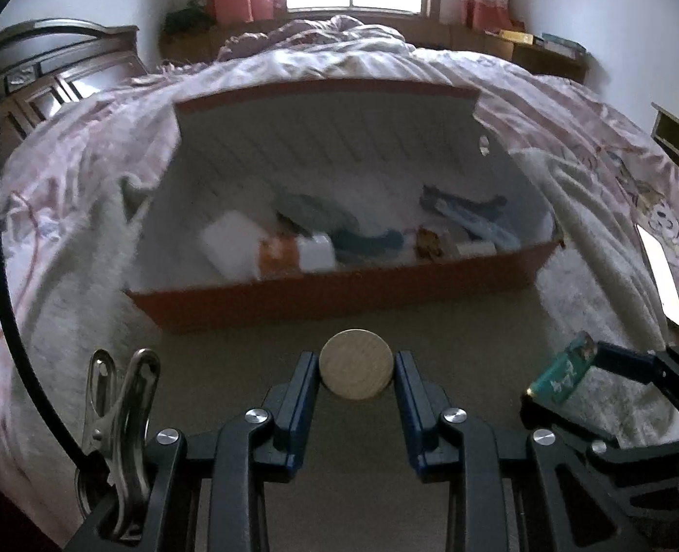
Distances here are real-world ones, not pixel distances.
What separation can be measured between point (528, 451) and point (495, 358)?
0.120 m

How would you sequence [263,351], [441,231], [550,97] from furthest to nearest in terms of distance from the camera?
[550,97] > [441,231] > [263,351]

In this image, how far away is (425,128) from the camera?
254mm

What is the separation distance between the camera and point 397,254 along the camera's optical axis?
0.631 ft

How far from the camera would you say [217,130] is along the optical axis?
0.740 feet

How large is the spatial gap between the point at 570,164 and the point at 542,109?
0.204 meters

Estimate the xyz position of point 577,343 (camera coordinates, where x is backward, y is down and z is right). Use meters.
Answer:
(-0.139, 0.041, 0.147)

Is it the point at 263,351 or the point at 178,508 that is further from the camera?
the point at 263,351

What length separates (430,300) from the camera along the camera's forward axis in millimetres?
185

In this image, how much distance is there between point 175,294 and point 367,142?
0.215m

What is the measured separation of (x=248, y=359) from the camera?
0.553 feet

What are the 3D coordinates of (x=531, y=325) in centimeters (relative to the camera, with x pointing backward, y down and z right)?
(-18.0, 3.5, 13.6)

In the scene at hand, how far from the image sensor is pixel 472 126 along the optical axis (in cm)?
24.8

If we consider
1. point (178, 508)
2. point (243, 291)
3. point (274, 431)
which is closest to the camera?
point (178, 508)

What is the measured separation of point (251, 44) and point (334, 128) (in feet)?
3.255

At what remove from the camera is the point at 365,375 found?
0.113 meters

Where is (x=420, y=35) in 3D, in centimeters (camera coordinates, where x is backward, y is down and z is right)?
(-179.4, -198.0, 62.1)

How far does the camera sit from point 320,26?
916 mm

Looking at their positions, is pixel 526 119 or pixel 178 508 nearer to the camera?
pixel 178 508

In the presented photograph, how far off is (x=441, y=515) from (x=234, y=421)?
0.414ft

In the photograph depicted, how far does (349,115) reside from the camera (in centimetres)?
23.8

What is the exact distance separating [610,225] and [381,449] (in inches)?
14.15

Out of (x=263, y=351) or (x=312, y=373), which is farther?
(x=263, y=351)
